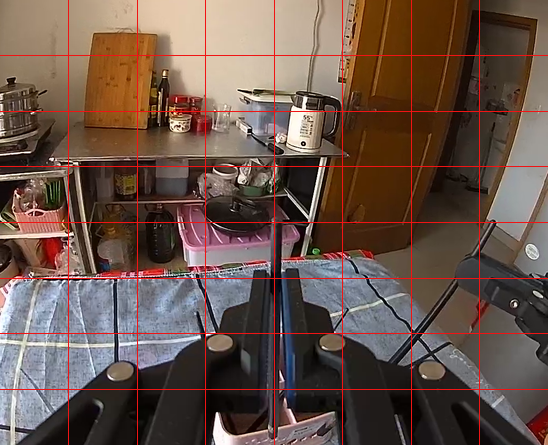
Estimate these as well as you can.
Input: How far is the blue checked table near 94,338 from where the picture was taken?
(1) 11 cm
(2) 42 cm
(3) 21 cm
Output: (2) 42 cm
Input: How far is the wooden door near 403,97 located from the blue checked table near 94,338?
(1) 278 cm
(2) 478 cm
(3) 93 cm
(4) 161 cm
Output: (4) 161 cm
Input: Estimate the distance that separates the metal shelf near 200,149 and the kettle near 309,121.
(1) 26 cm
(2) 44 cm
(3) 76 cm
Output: (2) 44 cm
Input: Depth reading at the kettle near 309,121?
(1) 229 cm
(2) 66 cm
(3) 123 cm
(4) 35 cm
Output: (3) 123 cm
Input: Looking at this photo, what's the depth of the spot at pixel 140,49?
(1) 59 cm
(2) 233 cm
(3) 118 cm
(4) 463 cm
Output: (3) 118 cm
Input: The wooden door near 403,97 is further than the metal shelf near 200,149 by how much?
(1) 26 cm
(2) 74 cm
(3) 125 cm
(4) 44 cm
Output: (1) 26 cm
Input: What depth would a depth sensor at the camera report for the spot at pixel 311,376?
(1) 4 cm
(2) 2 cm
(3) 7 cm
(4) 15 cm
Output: (3) 7 cm
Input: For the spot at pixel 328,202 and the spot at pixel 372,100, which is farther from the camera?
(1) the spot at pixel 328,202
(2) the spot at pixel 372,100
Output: (1) the spot at pixel 328,202
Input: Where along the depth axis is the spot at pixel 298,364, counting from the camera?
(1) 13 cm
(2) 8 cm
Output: (2) 8 cm
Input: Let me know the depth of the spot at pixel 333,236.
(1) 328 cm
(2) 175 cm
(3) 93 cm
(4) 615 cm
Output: (2) 175 cm
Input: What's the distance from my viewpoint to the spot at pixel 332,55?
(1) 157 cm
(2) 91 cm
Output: (1) 157 cm
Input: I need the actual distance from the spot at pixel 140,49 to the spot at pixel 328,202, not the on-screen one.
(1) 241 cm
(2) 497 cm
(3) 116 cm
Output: (3) 116 cm
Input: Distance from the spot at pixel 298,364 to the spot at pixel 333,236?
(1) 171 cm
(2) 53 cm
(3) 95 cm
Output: (1) 171 cm
